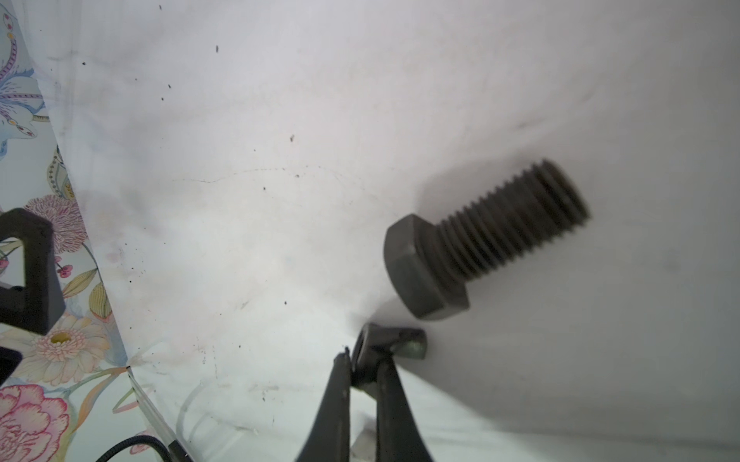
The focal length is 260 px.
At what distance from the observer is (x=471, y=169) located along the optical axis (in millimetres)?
68

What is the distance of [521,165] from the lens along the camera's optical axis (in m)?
0.06

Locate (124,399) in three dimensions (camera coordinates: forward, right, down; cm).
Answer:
(52.2, -49.5, 31.7)

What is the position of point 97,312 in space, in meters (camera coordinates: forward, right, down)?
(0.467, -0.501, 0.141)

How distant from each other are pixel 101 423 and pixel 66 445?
0.147 ft

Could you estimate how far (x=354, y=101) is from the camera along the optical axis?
81mm

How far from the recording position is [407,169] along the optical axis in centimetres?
7.8

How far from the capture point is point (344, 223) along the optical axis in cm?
9.7

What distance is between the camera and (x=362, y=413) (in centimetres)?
12.2

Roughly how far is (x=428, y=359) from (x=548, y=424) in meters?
0.04

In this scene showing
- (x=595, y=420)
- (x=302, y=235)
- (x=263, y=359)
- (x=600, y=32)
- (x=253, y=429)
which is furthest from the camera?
(x=253, y=429)

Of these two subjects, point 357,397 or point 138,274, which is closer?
point 357,397

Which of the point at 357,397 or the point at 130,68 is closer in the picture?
the point at 357,397

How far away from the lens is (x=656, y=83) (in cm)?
4.8

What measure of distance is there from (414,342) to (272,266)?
0.257ft

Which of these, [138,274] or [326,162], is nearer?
[326,162]

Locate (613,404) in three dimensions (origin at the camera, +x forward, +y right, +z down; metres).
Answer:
(0.066, 0.058, 0.039)

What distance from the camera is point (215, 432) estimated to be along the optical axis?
0.26m

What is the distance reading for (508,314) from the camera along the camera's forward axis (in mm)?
74

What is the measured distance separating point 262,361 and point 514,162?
0.17 metres

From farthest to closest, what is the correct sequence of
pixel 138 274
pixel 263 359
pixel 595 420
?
pixel 138 274
pixel 263 359
pixel 595 420

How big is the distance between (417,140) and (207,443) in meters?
0.38

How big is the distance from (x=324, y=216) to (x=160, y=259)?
0.21 m
